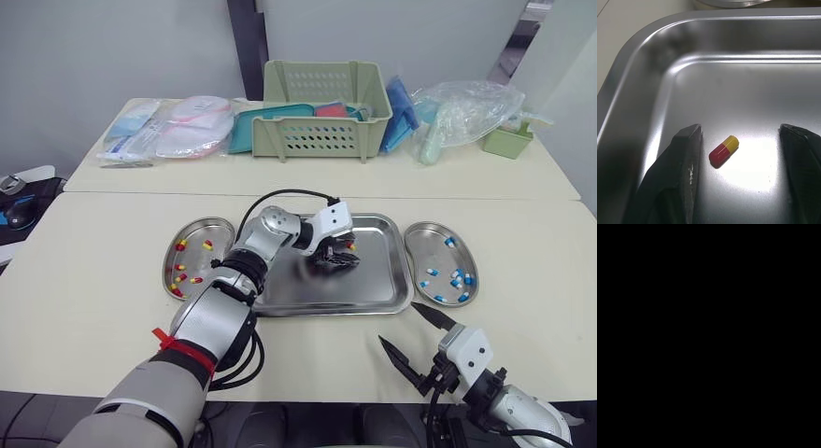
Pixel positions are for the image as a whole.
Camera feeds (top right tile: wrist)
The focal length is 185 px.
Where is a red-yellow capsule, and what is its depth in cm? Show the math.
Pixel: (724, 150)
Endpoints: (711, 164), (736, 138)
Span in the image = √((736 - 711)² + (164 - 138)²) = 36 px
Actual span ≈ 1.9 cm
Distance from the camera = focal length × actual span / span in the image = 185 × 1.9 / 36 = 9.8 cm
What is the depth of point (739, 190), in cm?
9.1
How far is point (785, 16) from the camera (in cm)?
11.4
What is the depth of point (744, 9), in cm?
12.1
